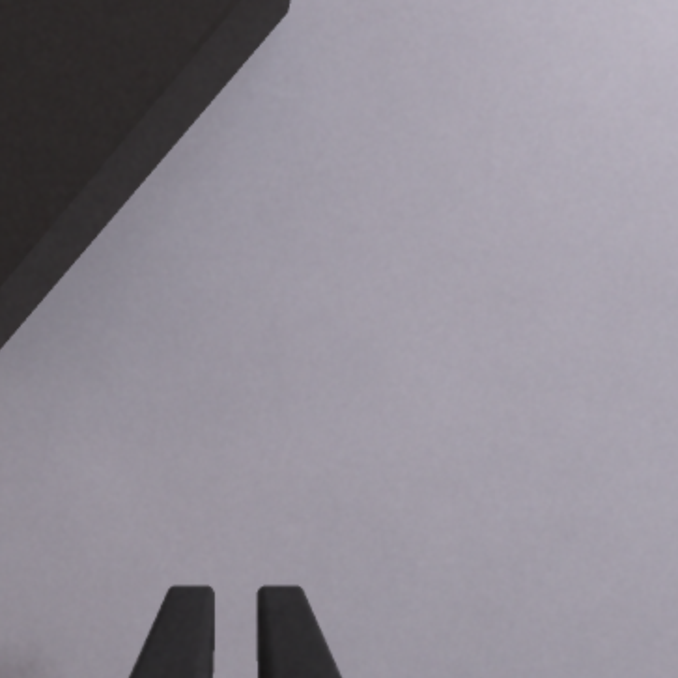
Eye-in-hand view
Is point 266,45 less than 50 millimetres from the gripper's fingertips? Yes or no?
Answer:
no
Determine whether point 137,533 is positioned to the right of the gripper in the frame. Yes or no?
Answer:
no
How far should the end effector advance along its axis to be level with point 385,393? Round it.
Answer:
2 inches
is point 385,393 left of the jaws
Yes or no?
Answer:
no
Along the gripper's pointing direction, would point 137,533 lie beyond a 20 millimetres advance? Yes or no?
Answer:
yes
